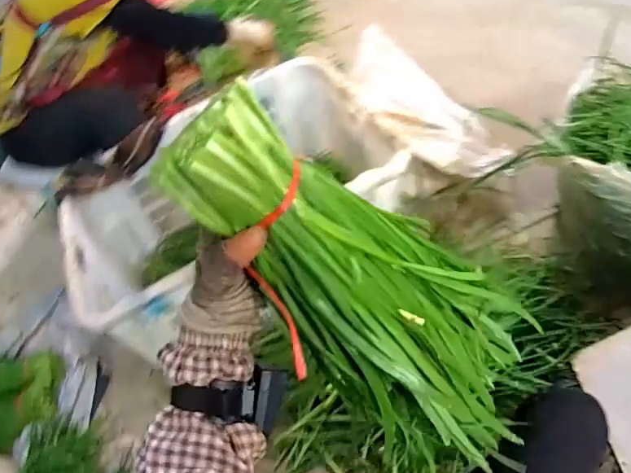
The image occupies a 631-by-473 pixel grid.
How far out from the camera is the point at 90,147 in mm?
1040

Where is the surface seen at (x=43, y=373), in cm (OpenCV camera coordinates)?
(-69.6, 32.0, 109.6)

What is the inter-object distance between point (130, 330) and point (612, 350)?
2.662 ft

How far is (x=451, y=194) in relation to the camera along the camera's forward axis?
4.018 feet

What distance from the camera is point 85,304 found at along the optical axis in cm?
80.8

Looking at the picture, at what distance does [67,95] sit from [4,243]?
80.0cm

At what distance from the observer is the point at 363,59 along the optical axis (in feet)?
3.803

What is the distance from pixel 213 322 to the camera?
37.5 cm

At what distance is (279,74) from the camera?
3.737 ft

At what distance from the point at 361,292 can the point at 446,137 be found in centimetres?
89.8

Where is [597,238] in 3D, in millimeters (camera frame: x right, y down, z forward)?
(631, -16, 999)

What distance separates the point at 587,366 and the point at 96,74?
4.029 feet

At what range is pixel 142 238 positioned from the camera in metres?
1.254

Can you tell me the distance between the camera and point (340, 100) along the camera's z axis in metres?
1.096

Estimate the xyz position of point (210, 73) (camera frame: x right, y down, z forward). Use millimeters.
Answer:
(-293, -461, 1326)

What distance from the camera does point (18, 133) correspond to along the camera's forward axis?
1.187 m
